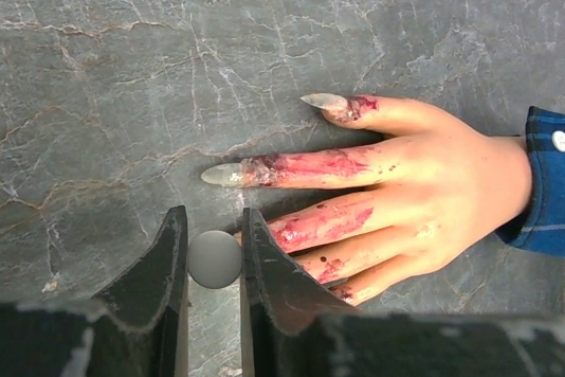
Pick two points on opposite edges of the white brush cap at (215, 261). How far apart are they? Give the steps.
Real span ≈ 1.5 cm
Edge pixels: (215, 230), (215, 288)
Span in the image = 288 - 230 = 58 px
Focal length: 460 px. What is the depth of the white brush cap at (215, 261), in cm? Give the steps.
Depth = focal length × real span / span in the image = 460 × 1.5 / 58 = 11.9 cm
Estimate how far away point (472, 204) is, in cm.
22.1
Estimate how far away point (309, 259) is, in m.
0.19
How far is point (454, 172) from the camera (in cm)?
21.6
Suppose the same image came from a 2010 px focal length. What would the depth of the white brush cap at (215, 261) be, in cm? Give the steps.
Depth = focal length × real span / span in the image = 2010 × 1.5 / 58 = 52.0 cm
